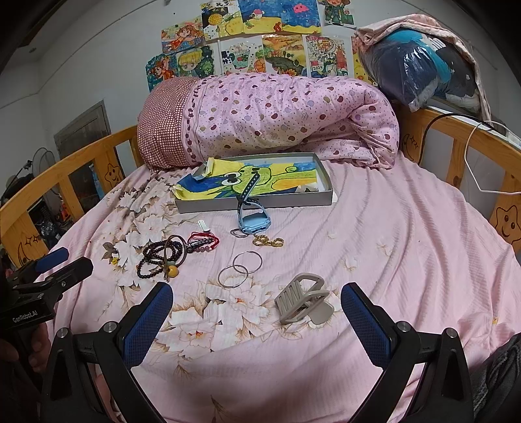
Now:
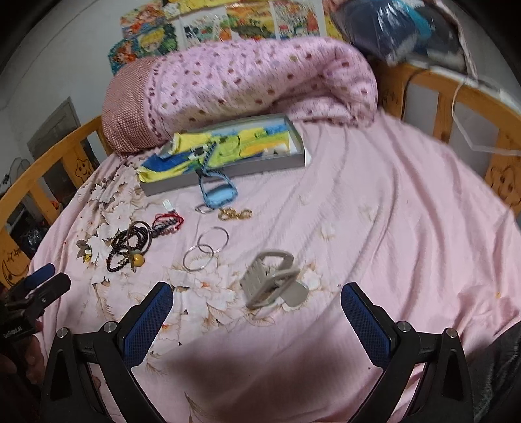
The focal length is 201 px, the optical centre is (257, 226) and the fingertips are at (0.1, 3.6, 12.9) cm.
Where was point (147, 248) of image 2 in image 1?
[181, 261]
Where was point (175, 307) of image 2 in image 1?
[211, 317]
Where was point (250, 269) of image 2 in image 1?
[287, 289]
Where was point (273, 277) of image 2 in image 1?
[309, 296]
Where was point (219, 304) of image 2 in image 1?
[253, 318]
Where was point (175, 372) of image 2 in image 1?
[203, 376]
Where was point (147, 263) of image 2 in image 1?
[181, 275]
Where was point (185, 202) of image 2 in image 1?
[220, 225]
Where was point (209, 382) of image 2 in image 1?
[236, 386]
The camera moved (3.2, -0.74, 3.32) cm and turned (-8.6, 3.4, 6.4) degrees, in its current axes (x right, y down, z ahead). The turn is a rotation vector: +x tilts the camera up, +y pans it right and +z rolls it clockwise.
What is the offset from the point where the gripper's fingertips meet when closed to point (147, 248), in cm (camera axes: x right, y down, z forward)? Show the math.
Same point in image 1: (181, 261)
Lens distortion: too large to triangulate
Depth ≈ 27.6 cm
Right of the camera ≈ -17.0 cm
Down from the camera ≈ 3.4 cm
Offset = (right, down, depth) - fingertips = (-17.0, 3.4, 27.6) - (0.1, 3.6, 12.9) = (-17.1, -0.2, 14.7) cm
Between the fingers? no
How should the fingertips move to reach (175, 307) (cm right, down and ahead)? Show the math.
Same point in image 1: (211, 317)
Lens distortion: too large to triangulate
Depth ≈ 19.8 cm
Right of the camera ≈ -9.1 cm
Down from the camera ≈ 9.1 cm
Offset = (right, down, depth) - fingertips = (-9.1, 9.1, 19.8) - (0.1, 3.6, 12.9) = (-9.2, 5.5, 6.9) cm
Between the fingers? no
